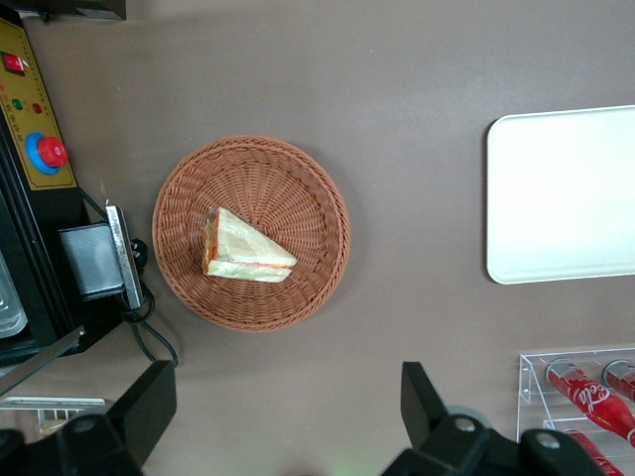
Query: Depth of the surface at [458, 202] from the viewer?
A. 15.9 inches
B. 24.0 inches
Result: B.
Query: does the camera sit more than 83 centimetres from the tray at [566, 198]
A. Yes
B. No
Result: B.
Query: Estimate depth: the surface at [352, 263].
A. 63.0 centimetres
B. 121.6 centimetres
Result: A.
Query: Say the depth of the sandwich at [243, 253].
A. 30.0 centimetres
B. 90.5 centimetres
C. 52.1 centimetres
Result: C.
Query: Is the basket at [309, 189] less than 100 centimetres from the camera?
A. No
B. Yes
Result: B.
